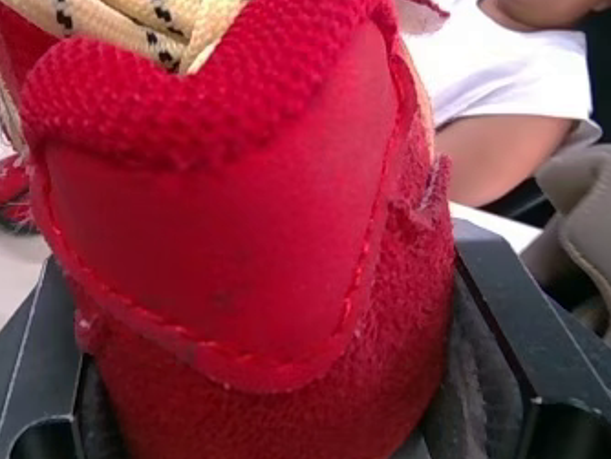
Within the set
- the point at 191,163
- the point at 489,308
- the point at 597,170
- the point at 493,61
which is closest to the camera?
the point at 191,163

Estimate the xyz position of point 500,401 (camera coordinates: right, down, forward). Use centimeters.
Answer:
(1.8, 1.6, 7.0)

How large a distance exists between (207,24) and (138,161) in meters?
0.016

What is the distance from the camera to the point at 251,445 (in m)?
0.069

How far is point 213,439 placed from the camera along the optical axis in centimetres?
6.8

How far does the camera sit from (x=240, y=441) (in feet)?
0.225

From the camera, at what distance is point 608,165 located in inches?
8.52

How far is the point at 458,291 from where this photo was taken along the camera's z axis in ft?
0.259

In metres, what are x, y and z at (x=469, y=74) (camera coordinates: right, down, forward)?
(0.223, -0.217, 1.023)

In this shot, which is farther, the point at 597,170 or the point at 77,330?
the point at 597,170

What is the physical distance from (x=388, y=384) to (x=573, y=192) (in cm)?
16.8

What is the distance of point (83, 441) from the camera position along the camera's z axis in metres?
0.063

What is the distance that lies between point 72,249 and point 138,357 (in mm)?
12

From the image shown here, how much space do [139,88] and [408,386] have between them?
4.3 cm

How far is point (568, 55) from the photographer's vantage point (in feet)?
3.409

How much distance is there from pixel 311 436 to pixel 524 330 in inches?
0.91

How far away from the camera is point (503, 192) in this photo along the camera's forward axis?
979 millimetres

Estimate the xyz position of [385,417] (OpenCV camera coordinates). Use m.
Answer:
(0.008, 0.019, 0.076)

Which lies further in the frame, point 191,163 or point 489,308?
point 489,308

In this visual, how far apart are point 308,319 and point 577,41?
113.0 cm

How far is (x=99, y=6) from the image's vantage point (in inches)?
2.41

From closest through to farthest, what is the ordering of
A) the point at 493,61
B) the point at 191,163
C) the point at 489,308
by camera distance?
the point at 191,163 → the point at 489,308 → the point at 493,61

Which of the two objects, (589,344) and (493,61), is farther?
(493,61)
